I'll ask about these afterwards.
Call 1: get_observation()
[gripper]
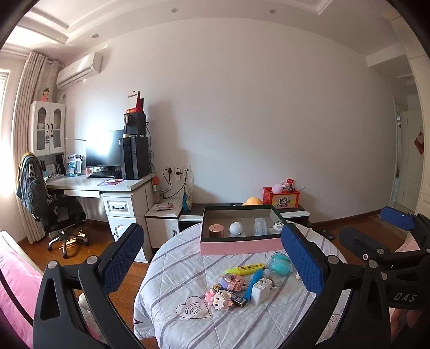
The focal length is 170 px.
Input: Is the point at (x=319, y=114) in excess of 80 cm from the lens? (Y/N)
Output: Y.
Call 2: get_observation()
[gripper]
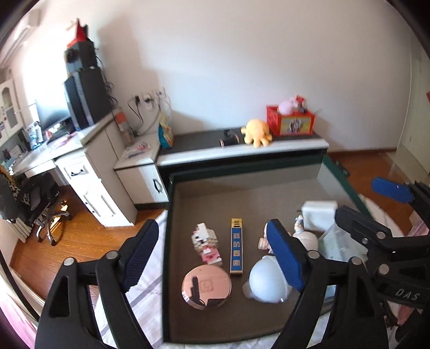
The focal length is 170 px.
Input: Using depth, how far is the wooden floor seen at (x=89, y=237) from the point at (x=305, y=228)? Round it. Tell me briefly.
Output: Best guess: 144 cm.
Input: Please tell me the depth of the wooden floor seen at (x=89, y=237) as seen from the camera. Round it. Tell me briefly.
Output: Looks like 101 cm.
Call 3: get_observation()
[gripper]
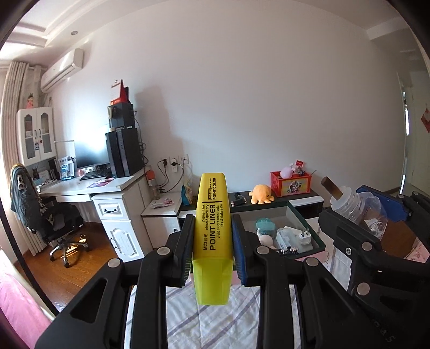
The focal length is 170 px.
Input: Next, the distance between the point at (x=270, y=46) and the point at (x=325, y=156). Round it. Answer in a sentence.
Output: The distance is about 123 cm.
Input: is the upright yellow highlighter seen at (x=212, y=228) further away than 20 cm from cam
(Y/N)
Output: N.
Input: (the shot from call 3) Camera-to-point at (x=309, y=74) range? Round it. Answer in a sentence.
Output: It's about 119 cm away.
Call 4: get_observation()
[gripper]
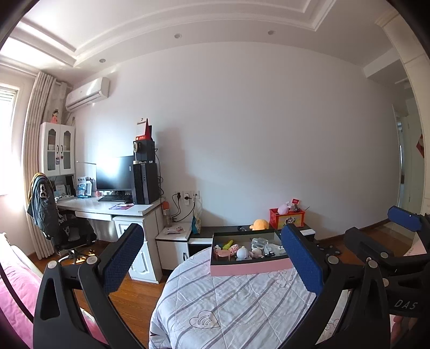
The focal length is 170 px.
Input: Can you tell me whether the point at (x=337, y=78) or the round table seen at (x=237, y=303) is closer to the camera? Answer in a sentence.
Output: It's the round table seen at (x=237, y=303).
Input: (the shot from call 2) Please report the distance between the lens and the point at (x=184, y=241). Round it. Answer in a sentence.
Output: That's 21 cm.
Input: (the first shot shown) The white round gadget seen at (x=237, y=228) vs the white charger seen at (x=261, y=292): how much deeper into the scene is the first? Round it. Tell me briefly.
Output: Just about 22 cm.
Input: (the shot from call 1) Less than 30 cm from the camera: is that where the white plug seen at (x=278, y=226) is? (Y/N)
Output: N.
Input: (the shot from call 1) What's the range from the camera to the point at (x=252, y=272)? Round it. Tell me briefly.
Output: Around 35 cm.
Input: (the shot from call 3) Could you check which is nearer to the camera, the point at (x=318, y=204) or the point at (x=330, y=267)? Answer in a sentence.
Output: The point at (x=330, y=267) is the nearer one.
